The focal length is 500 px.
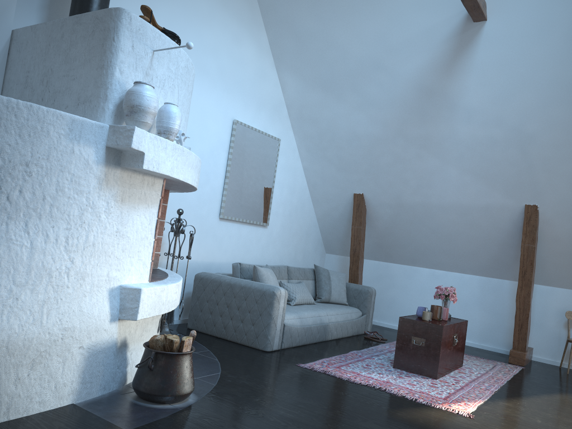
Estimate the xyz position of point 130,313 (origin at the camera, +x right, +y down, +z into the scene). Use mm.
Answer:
(-950, 608, 3037)

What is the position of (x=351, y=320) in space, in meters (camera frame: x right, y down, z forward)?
(0.81, 1.31, 6.11)

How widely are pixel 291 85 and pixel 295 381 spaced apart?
13.3ft

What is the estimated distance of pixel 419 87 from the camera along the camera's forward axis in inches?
223

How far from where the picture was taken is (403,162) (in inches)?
249

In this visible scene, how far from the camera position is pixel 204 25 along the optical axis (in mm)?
5392

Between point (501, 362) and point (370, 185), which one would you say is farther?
point (370, 185)

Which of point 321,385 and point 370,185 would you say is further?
point 370,185

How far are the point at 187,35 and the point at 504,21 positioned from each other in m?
3.19

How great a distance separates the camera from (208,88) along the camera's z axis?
553 cm

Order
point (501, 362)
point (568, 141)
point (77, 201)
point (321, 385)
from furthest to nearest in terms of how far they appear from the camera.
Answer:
1. point (501, 362)
2. point (568, 141)
3. point (321, 385)
4. point (77, 201)

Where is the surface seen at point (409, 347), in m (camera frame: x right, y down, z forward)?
(1.17, 1.26, 4.68)

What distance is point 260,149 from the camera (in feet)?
20.8

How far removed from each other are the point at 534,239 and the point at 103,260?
4.86 metres

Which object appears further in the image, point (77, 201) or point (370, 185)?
point (370, 185)

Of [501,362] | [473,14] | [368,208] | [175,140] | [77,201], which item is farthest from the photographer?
[368,208]

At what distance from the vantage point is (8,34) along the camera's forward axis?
11.7 ft

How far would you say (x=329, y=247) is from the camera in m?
7.94

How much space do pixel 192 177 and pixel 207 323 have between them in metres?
2.03

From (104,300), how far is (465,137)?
14.5 ft

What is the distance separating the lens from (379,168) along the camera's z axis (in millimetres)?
6576

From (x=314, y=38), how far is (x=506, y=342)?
457 cm

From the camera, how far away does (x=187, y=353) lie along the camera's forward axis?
304 cm
